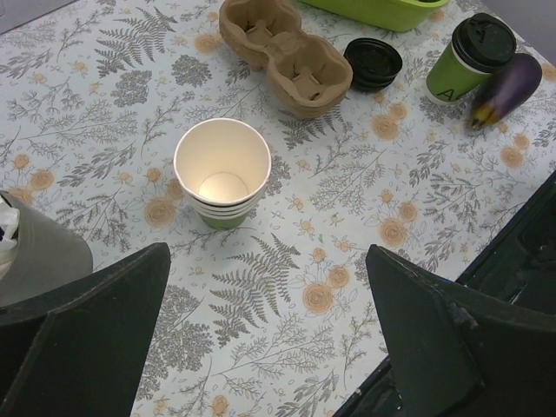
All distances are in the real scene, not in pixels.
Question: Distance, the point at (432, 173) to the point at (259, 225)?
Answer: approx. 28.5 centimetres

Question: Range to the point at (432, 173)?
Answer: approx. 52.7 centimetres

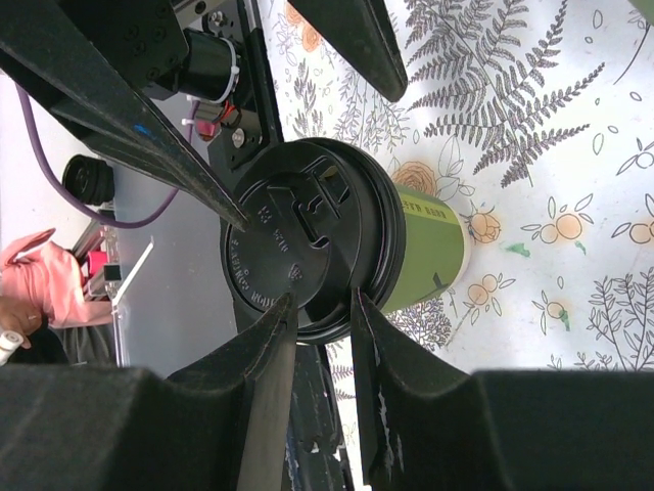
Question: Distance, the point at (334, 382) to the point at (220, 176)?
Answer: approx. 26.5 centimetres

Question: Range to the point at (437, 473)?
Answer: approx. 4.7 centimetres

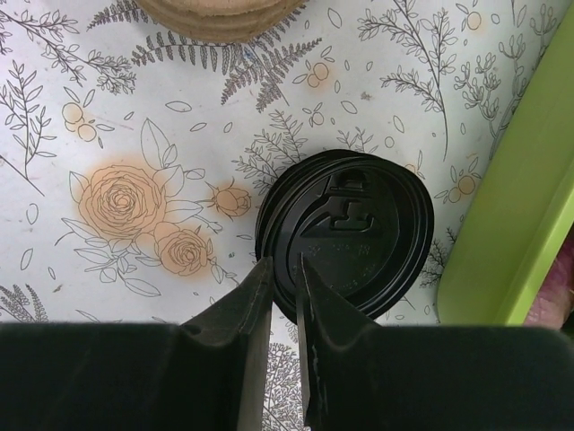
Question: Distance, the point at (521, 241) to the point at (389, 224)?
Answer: approx. 6.0 centimetres

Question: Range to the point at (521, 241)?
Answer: approx. 16.1 centimetres

